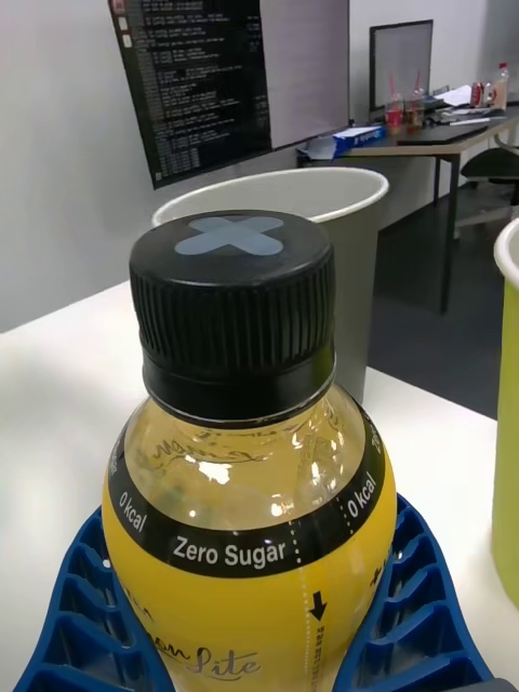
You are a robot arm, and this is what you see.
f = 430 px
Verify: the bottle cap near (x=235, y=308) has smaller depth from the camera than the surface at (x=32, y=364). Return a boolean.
true
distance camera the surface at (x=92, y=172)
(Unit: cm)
156.1 cm
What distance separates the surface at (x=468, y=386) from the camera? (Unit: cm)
153.2 cm
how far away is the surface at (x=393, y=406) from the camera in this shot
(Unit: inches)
18.0 in
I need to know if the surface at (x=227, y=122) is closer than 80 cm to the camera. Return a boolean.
false
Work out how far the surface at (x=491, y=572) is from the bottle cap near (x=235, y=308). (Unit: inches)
12.9 in
